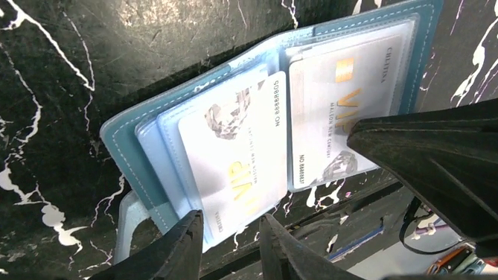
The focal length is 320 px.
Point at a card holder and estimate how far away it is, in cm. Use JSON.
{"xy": [318, 52], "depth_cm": 14.0}
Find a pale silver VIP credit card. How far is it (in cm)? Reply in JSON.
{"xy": [232, 132], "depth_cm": 14.4}
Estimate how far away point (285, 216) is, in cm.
24.2
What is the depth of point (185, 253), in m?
0.099
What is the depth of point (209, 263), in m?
0.231
